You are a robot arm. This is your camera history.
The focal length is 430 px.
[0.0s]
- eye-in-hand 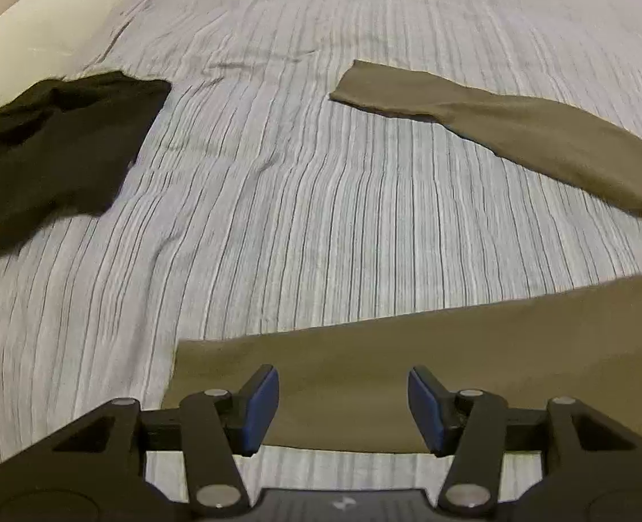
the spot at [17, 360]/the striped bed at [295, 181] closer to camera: The spot at [17, 360].
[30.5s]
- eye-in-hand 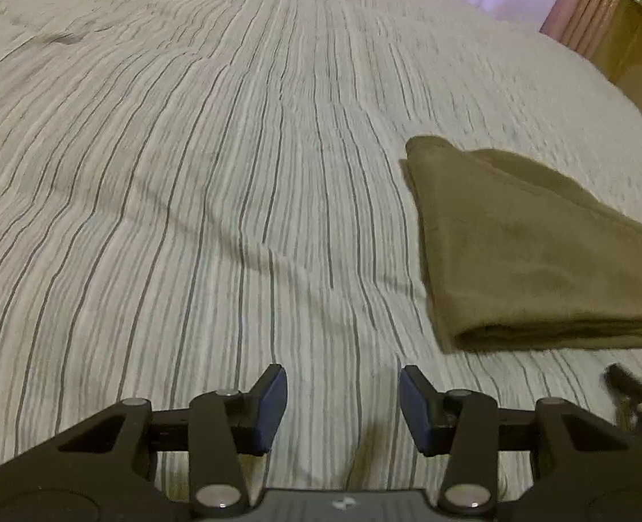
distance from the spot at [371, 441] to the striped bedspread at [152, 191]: 19.3 cm.
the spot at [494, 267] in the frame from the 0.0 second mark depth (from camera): 43.1 cm.
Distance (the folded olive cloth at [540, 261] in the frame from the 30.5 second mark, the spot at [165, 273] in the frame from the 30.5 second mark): 25.1 cm.
